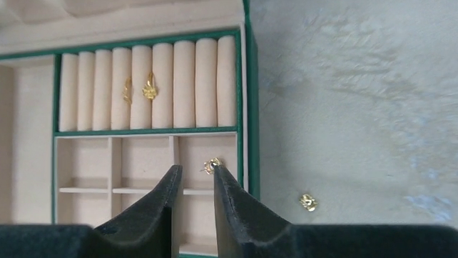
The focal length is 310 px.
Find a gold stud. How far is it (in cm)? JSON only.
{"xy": [150, 91], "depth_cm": 22.2}
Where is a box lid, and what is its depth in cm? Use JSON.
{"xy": [45, 2], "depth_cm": 22.3}
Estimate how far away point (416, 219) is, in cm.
22.5
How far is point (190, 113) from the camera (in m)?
0.217
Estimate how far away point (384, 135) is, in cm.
23.4
